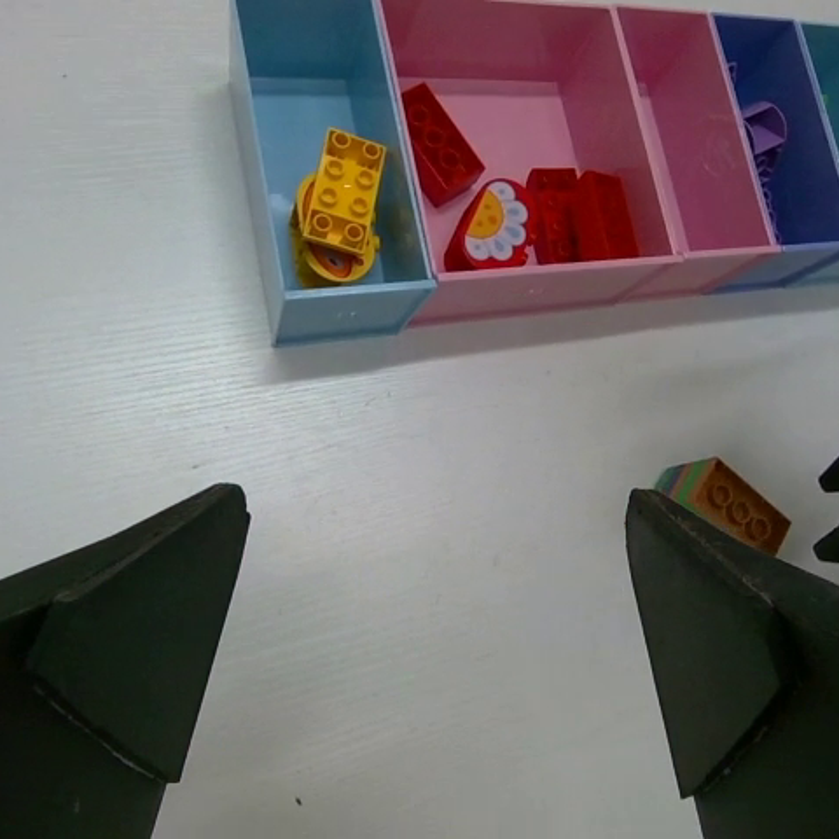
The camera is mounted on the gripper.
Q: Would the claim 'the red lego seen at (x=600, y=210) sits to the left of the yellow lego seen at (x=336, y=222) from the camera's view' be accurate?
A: no
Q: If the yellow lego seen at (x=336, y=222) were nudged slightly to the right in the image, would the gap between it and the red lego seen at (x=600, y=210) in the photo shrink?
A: yes
